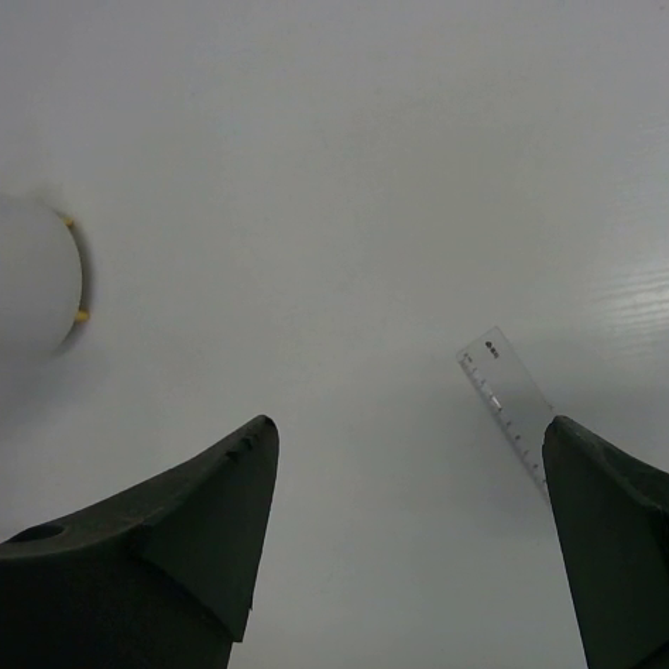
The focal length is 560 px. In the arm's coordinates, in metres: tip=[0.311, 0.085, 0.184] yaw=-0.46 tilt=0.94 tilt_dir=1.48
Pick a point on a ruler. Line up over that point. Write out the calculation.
Ruler: at (490, 363)
Spot straight below the gripper: (562, 385)
Offset right in the image ≈ -0.043 m
Offset up in the image ≈ 0.013 m
Image right, in the arm's axes = (cos(yaw), sin(yaw)) = (cos(-0.46), sin(-0.46)) = (0.896, -0.444)
Image up, in the arm's axes = (-sin(yaw), cos(yaw)) = (0.444, 0.896)
Move = offset right × image right + offset up × image up = -0.043 × (0.896, -0.444) + 0.013 × (0.444, 0.896) = (-0.033, 0.031) m
New position = tip + move = (0.311, 0.085) + (-0.033, 0.031) = (0.278, 0.116) m
Length of the move = √((-0.033)² + 0.031²) = 0.045 m
Lined up already (within 0.02 m)? 0.045 ≥ 0.02, so no
